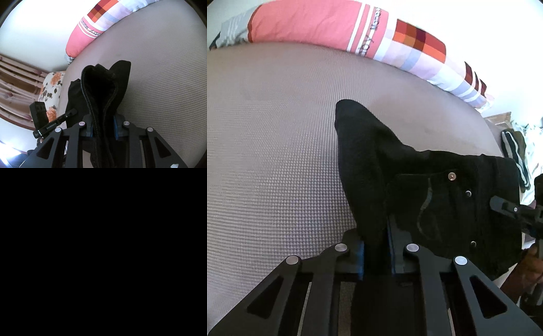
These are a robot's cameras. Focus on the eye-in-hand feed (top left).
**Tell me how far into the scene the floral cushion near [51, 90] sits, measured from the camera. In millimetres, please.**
Roughly 718 millimetres.

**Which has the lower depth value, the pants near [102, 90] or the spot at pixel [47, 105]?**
The pants near [102, 90].

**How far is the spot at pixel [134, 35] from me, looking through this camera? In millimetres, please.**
Close to 196 millimetres.

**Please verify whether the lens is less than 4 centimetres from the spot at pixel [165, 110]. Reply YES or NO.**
NO

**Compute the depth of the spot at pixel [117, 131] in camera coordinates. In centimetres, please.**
Roughly 7.1 centimetres.

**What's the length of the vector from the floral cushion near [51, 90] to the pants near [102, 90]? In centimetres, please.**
Looks like 81.5 centimetres.

